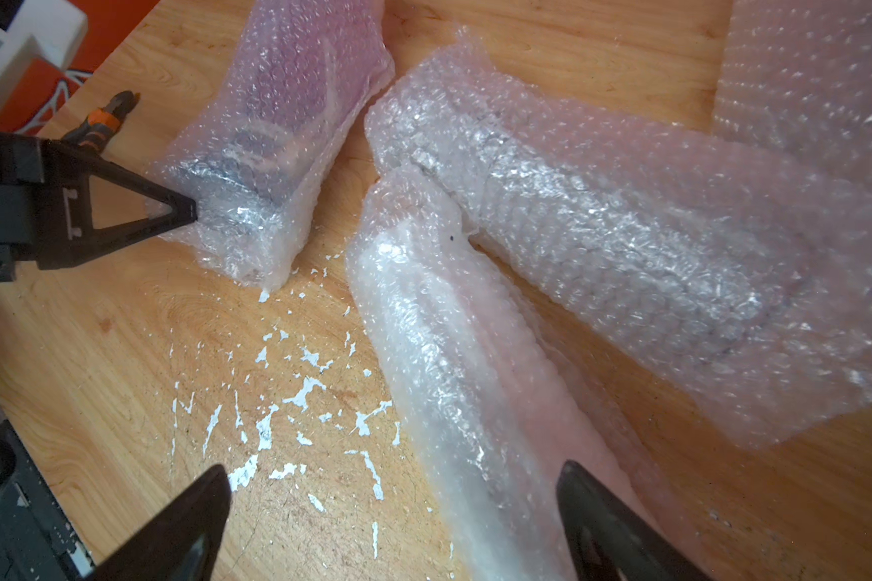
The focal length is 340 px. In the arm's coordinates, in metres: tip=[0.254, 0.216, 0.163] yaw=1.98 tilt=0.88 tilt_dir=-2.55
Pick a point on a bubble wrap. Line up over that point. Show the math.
Bubble wrap: pixel (708, 249)
Where the gripper would land: (432, 464)
Gap right in the picture ~ 0.126 m
Gap up in the picture ~ 0.082 m
Picture right, in the arm's axes = (cos(yaw), sin(yaw)) = (cos(1.98), sin(1.98)) = (-0.398, 0.917)
Picture up, in the arm's axes = (-sin(yaw), cos(yaw)) = (-0.917, -0.398)
Move = gap right * picture right + gap up * picture up = 0.126 * (-0.398, 0.917) + 0.082 * (-0.917, -0.398) = (-0.125, 0.083) m
Goal = tip + move = (0.254, 0.216) + (-0.125, 0.083) = (0.129, 0.299) m
Distance to move = sqrt((-0.125)**2 + 0.083**2) = 0.150 m
Lined up before the move (within 0.02 m)? 0.150 >= 0.02, so no
